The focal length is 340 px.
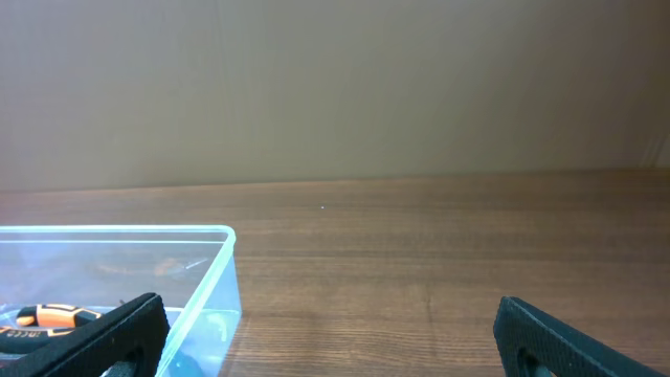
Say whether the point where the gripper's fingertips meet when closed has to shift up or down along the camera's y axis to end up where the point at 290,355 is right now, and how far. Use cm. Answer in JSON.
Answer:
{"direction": "down", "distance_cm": 11.5}

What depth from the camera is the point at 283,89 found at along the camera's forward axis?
58.4 cm

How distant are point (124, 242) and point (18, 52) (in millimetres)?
514

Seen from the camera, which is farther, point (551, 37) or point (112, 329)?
point (551, 37)

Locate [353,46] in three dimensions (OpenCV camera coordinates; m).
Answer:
(0.035, -0.227, 0.547)

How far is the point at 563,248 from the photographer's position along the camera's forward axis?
0.410 meters

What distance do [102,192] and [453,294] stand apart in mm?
669

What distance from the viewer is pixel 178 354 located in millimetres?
207

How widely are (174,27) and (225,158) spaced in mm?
234

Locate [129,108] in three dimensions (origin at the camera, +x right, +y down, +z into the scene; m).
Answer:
(-0.370, -0.144, 0.615)

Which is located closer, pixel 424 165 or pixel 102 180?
pixel 424 165

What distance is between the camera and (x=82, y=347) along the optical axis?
6.4 cm

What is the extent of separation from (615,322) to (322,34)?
515mm

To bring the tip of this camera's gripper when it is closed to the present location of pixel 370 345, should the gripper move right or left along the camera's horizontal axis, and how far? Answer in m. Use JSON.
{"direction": "right", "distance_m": 0.035}

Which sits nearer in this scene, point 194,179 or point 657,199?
point 657,199

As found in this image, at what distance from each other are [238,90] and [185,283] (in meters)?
0.363

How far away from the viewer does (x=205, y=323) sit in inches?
9.88

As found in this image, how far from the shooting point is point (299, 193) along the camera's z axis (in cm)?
60.4

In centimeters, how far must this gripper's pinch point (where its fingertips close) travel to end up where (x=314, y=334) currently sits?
25.0

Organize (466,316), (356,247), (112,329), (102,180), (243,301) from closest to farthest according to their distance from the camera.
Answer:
(112,329)
(466,316)
(243,301)
(356,247)
(102,180)

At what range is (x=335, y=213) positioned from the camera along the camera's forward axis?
0.528 metres

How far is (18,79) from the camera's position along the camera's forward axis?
60.4cm

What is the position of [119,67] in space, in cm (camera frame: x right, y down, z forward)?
(-36.8, -20.7, 58.4)

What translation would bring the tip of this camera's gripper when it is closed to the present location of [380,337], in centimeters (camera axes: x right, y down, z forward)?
(4.5, 10.4, 21.8)

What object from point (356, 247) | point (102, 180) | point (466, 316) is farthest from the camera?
point (102, 180)

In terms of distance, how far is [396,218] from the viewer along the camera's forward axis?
0.502 meters

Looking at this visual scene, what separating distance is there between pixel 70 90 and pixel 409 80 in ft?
1.978
